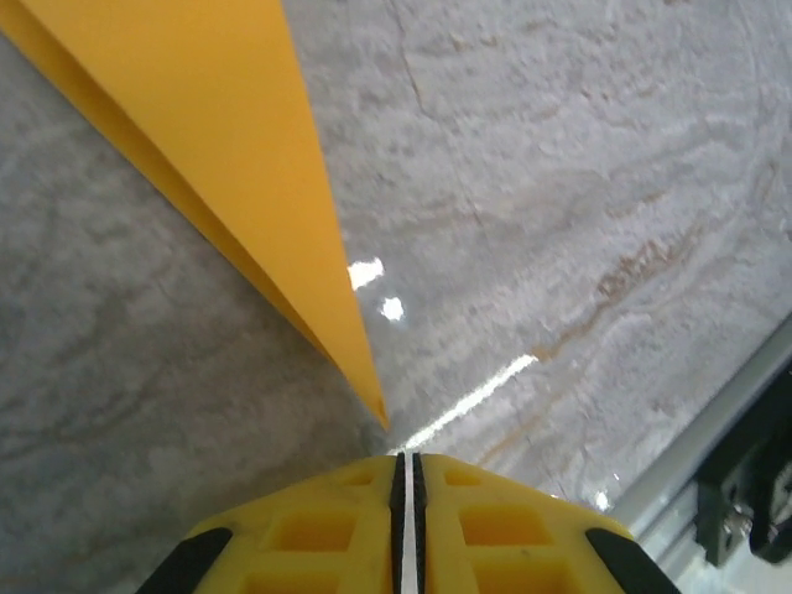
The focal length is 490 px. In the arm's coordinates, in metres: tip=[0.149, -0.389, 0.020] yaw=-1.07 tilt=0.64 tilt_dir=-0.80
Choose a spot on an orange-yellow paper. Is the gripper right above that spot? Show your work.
Orange-yellow paper: at (191, 86)
Going straight down, the gripper lands at: (385, 459)
Offset right in the picture: about -0.032 m
Offset up in the picture: about 0.067 m
Picture right, in the arm's axes = (cos(yaw), sin(yaw)) = (cos(-1.07), sin(-1.07)) = (0.480, -0.877)
Picture up, in the arm's axes = (-sin(yaw), cos(yaw)) = (0.877, 0.480)
Move = offset right * picture right + offset up * picture up = -0.032 * (0.480, -0.877) + 0.067 * (0.877, 0.480) = (0.043, 0.060) m
New position = tip + move = (0.149, -0.389) + (0.043, 0.060) = (0.192, -0.329) m
Distance to move = sqrt(0.043^2 + 0.060^2) = 0.074 m
Lined up (within 0.02 m)? 0.074 >= 0.02, so no
